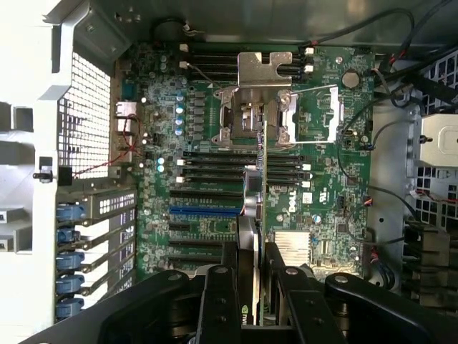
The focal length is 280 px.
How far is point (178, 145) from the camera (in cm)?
34.6
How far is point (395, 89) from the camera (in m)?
0.30
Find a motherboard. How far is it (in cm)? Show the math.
Location: (188, 173)
Opposite edges: (135, 161), (369, 161)
Size in pixels = 369 - 135 = 234 px
Physical size ~ 28.5 cm
Depth = focal length * physical size / size in pixels = 280 * 28.5 / 234 = 34.1 cm
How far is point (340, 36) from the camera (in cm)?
31.4
